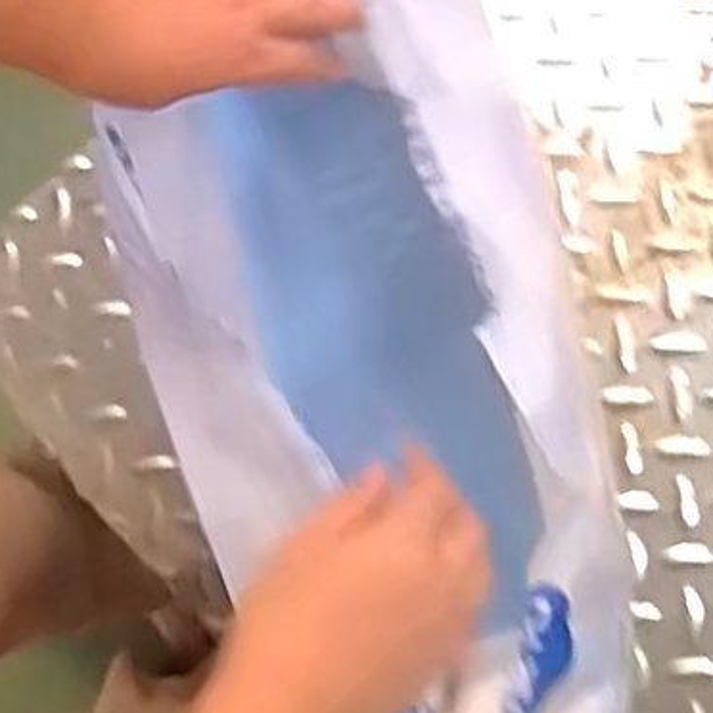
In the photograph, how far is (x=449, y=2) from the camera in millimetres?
568

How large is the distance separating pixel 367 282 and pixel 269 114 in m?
0.112

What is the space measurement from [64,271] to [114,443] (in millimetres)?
104

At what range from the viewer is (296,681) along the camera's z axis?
443 millimetres

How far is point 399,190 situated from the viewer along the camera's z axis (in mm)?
701

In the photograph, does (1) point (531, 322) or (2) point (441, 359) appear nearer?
(1) point (531, 322)

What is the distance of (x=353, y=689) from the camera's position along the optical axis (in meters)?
0.452

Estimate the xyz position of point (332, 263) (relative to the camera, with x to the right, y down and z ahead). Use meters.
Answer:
(-0.013, -0.053, 0.711)

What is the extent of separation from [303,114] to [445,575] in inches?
12.68

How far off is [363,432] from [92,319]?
0.548ft

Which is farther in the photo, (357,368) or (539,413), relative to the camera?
(357,368)

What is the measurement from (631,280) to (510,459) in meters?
0.123

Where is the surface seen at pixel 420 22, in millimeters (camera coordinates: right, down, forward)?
(29, -154, 563)

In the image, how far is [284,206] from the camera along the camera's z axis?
0.718m

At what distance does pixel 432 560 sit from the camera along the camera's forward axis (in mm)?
483

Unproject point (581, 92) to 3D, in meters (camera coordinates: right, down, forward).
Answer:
(0.130, -0.153, 0.703)

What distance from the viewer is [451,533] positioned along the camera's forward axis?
0.503 m

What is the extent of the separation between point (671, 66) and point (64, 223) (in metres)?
0.361

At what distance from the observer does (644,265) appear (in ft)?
2.237

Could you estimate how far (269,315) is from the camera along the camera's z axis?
0.718 meters
